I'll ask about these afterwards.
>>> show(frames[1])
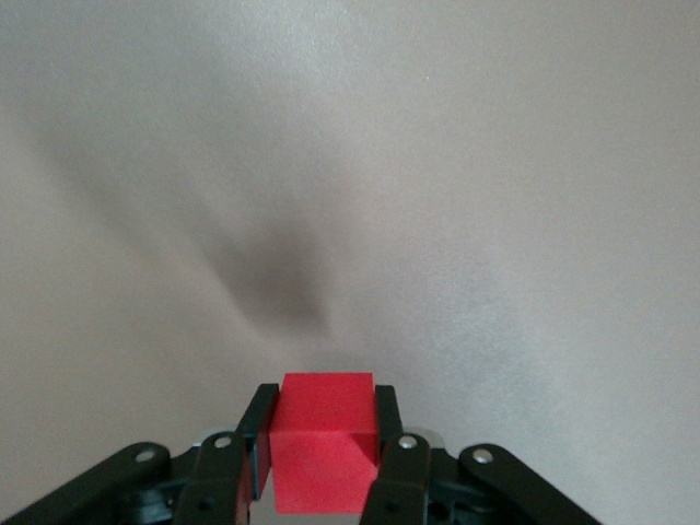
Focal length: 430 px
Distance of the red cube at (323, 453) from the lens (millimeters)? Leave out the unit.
129
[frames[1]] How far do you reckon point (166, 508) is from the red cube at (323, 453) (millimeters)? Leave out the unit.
45
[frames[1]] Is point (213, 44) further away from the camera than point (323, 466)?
Yes.
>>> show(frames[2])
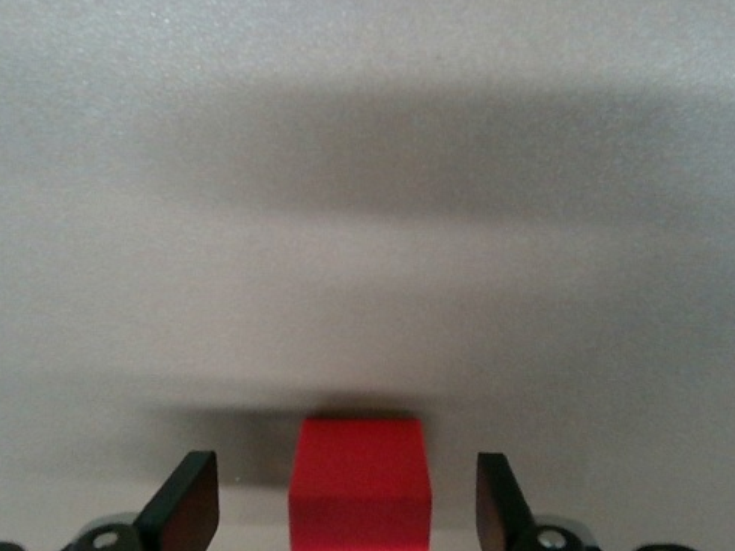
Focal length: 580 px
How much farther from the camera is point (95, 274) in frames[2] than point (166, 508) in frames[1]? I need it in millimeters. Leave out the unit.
43
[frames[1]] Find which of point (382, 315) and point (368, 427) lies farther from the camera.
point (382, 315)
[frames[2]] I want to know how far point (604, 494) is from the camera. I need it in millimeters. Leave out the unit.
166
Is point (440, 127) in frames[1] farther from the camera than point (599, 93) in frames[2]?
Yes.
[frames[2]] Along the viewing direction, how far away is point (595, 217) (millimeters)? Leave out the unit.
141
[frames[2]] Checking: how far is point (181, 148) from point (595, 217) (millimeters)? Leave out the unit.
101
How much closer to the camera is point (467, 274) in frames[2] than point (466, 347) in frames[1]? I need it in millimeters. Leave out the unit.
75
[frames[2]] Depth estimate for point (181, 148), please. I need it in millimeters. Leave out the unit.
139
